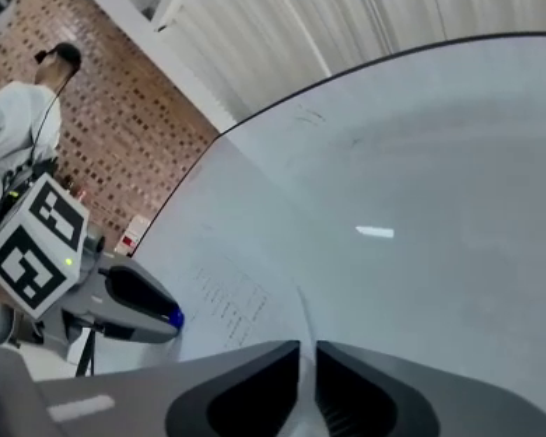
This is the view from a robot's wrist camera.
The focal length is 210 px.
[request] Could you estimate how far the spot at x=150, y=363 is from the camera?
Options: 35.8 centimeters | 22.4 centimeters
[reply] 22.4 centimeters
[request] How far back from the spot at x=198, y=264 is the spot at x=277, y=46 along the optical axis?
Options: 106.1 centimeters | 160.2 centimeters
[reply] 106.1 centimeters
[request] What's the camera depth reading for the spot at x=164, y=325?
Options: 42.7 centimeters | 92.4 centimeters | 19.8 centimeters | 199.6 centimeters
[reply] 19.8 centimeters
